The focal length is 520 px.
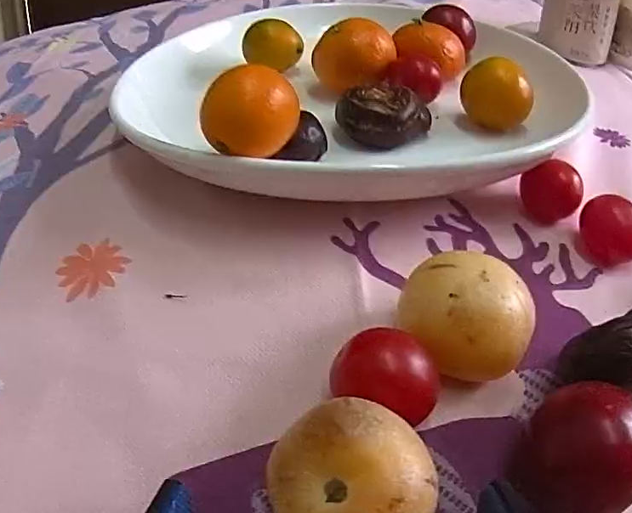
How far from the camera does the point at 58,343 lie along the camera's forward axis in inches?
6.75

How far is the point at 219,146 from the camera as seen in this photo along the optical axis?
186 millimetres

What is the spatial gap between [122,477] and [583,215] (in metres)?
0.20

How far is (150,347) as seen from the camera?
0.17m

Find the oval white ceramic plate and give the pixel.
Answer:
(546, 127)

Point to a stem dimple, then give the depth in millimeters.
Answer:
(336, 492), 103 millimeters

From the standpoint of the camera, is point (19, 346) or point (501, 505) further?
point (19, 346)

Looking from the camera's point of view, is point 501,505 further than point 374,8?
No

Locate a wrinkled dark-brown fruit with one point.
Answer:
[620, 346]

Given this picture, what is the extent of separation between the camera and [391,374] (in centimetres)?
13.2

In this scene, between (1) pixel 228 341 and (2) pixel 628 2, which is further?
(2) pixel 628 2

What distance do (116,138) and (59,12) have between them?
91.6 cm

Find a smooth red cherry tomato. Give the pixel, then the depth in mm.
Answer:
(384, 375), 132 mm

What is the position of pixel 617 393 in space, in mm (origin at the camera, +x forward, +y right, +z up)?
(115, 77, -32)

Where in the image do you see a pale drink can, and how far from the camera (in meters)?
(582, 10), 0.356 meters

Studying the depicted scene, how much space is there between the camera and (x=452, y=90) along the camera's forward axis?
295mm

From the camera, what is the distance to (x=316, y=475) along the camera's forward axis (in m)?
0.11

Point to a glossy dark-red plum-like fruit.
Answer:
[586,452]

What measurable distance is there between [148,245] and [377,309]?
3.83 inches

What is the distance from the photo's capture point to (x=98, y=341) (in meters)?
0.17

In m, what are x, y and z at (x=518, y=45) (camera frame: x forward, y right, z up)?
(0.309, 0.129, 0.145)

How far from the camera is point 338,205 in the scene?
22.2cm

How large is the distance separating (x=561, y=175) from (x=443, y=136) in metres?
0.07
